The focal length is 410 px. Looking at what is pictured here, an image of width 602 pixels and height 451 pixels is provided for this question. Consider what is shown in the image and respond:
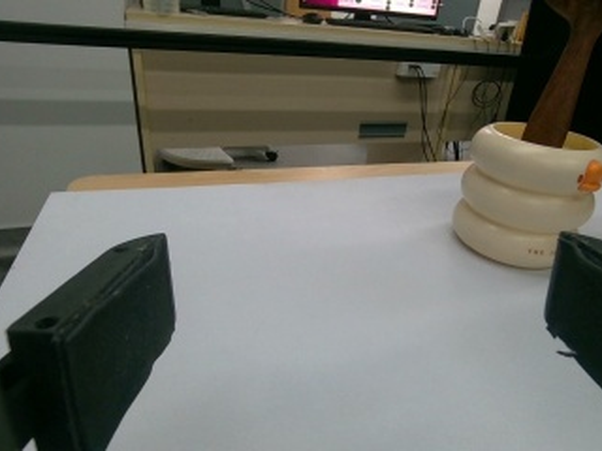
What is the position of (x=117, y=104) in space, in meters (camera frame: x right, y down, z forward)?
(-0.569, -0.377, 1.283)

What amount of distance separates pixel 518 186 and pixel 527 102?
1.38 m

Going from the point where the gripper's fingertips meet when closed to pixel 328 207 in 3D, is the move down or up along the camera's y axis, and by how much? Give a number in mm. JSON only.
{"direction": "up", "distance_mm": 25}

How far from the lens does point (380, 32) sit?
1429mm

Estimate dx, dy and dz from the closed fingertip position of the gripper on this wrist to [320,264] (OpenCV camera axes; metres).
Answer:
(0.002, 0.022, 0.200)

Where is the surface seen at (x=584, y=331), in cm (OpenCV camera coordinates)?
(5.8, 2.2, 8.1)

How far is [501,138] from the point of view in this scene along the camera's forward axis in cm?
30.4

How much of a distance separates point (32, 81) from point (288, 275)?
1.24 m

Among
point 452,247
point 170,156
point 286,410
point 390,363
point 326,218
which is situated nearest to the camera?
point 286,410

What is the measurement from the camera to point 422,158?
5.807ft

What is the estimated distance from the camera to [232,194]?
1.367 feet

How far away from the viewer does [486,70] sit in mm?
1621

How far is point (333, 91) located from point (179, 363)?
1.43 meters

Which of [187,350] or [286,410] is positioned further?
[187,350]

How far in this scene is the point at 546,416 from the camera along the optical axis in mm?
201

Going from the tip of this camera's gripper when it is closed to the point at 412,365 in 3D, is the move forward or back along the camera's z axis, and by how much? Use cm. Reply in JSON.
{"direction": "forward", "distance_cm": 11.4}

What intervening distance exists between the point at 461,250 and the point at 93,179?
41.8 centimetres

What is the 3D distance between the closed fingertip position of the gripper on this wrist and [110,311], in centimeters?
6.4

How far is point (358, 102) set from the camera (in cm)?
156.5

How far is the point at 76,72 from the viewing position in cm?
120.3

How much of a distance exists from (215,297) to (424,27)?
1.82 meters

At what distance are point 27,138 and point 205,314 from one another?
1.28m

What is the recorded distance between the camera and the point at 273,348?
233mm

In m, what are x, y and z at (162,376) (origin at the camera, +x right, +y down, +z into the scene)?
(-0.071, 0.078, 0.211)

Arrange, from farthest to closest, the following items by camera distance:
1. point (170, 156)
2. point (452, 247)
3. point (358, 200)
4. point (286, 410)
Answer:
point (170, 156), point (358, 200), point (452, 247), point (286, 410)

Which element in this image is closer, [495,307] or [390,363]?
[390,363]

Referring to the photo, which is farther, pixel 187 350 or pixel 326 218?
pixel 326 218
